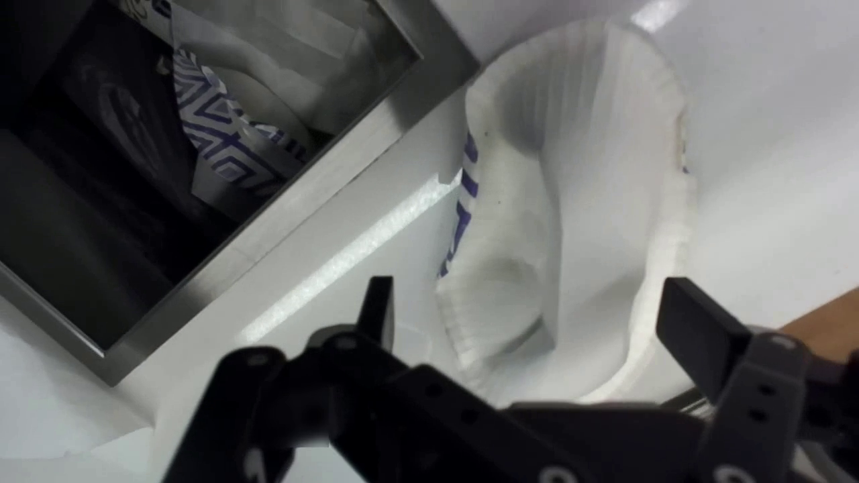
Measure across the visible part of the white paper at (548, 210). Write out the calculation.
Real size: about 9.7 cm
Opposite edges: (460, 196), (688, 233)
Size in pixels = sqrt((688 - 460)^2 + (233 - 196)^2) = 231 px
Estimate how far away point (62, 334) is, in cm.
28.8
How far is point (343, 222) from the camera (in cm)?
24.0
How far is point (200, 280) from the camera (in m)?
0.262
